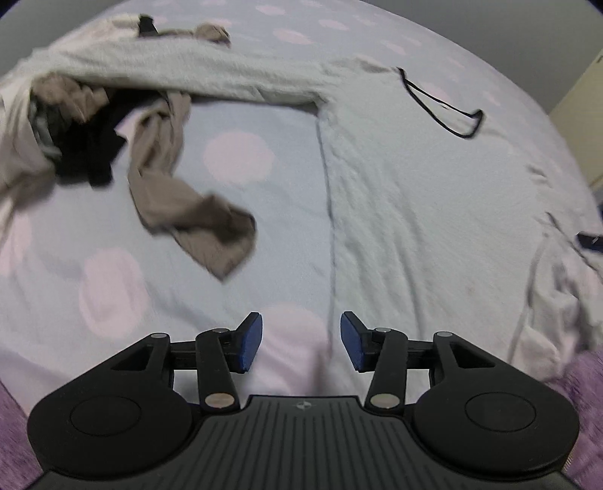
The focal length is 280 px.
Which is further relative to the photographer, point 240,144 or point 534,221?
point 534,221

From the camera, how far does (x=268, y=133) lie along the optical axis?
0.275 metres

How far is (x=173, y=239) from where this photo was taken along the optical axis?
202mm

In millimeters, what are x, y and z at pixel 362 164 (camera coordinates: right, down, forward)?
(61, -92, 281)

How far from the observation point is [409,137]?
32.9 cm

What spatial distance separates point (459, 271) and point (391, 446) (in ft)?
0.830

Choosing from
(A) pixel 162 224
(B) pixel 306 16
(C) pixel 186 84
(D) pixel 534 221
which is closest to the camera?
(A) pixel 162 224

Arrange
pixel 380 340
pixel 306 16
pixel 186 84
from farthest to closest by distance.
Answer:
pixel 306 16
pixel 186 84
pixel 380 340

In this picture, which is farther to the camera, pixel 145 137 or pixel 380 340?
pixel 145 137

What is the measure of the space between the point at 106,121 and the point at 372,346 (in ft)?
1.047

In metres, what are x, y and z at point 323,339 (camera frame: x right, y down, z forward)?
(0.015, 0.063, 0.199)

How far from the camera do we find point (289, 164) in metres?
0.263

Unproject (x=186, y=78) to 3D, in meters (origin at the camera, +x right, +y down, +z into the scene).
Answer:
(-0.131, -0.195, 0.254)

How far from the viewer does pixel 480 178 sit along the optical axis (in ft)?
1.113

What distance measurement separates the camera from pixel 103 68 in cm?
19.8

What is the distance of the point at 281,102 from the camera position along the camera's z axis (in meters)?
0.299

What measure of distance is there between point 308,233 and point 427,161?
0.649ft

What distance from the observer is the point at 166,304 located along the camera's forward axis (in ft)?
0.599

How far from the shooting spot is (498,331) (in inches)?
9.41

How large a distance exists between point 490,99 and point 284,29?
1.757ft

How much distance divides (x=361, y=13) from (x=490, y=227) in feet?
2.385

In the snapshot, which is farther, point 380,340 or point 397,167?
point 397,167

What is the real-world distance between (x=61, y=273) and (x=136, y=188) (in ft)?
0.320
